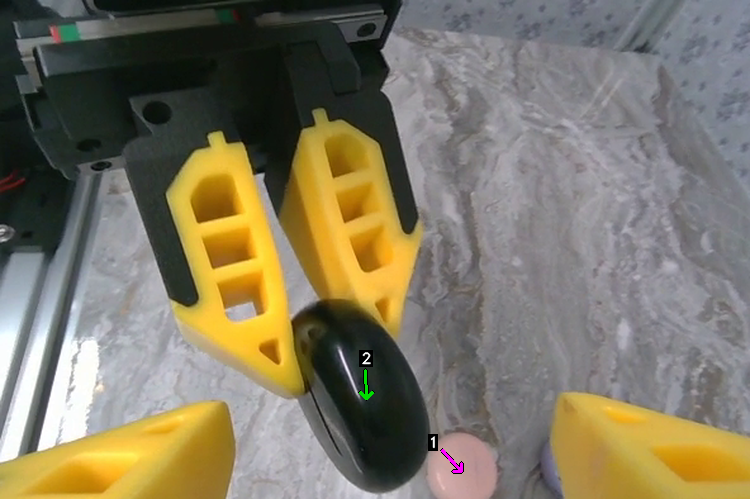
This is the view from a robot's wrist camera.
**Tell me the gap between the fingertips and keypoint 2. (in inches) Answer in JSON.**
{"value_in": 0.4}

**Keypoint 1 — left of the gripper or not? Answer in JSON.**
{"value": false}

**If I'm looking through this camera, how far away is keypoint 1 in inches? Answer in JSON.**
{"value_in": 13.0}

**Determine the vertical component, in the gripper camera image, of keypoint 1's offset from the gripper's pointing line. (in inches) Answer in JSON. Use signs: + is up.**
{"up_in": -8.5}

